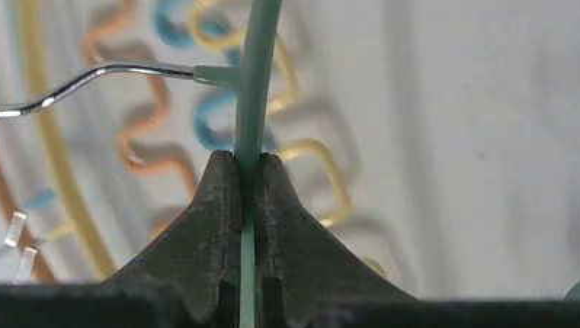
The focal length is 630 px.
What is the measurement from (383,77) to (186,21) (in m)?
0.086

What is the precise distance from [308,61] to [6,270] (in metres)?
0.224

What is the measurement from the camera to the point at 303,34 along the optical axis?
231 millimetres

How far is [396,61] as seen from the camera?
0.217 metres

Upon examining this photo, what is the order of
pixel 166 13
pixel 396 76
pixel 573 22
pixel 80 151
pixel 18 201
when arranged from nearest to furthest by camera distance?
pixel 573 22 < pixel 396 76 < pixel 166 13 < pixel 80 151 < pixel 18 201

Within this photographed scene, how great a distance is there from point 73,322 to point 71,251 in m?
0.301

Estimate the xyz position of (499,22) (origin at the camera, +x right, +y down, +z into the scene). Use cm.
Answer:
(6.6, -4.5, 19.9)

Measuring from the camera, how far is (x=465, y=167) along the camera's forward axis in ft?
0.709

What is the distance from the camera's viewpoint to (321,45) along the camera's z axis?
229 millimetres

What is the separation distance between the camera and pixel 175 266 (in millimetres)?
83

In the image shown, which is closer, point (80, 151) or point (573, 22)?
point (573, 22)

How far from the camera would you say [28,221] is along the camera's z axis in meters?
0.323

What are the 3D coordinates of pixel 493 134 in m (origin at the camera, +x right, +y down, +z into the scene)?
(0.066, -0.010, 0.209)

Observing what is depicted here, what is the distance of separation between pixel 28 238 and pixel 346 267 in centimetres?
27.6

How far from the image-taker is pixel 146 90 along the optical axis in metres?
0.271

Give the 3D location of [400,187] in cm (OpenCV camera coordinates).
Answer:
(3.9, 0.8, 22.9)

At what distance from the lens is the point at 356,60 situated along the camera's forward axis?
224 millimetres

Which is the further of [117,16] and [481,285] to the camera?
[117,16]

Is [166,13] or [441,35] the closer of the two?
[441,35]

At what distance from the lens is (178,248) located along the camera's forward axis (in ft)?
0.292

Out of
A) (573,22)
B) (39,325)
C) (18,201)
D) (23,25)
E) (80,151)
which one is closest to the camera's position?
(39,325)

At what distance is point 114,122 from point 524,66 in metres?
0.177
